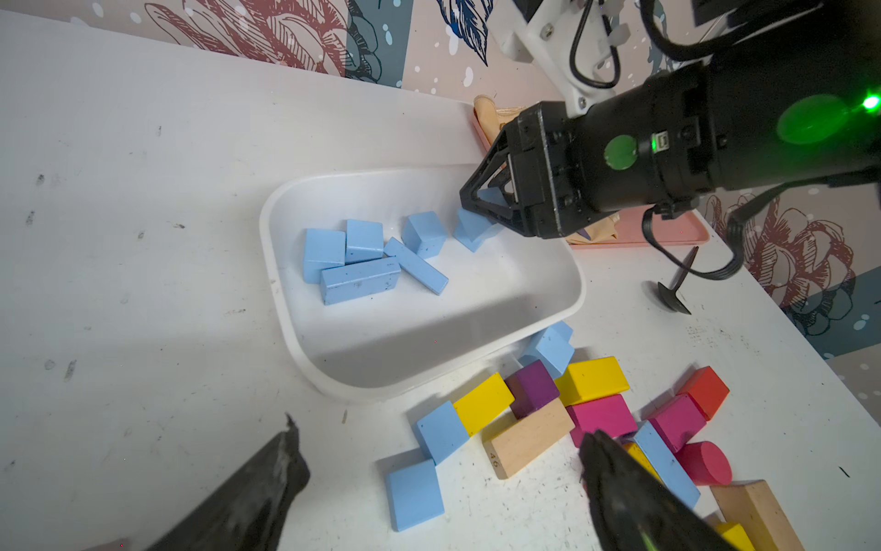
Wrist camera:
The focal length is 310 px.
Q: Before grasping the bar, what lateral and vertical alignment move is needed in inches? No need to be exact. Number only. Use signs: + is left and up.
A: (-7, -6)
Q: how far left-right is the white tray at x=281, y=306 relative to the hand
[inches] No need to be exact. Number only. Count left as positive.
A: 3
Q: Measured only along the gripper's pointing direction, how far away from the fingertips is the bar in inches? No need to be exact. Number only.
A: 4
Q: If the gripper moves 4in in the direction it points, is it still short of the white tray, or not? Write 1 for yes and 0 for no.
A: 0
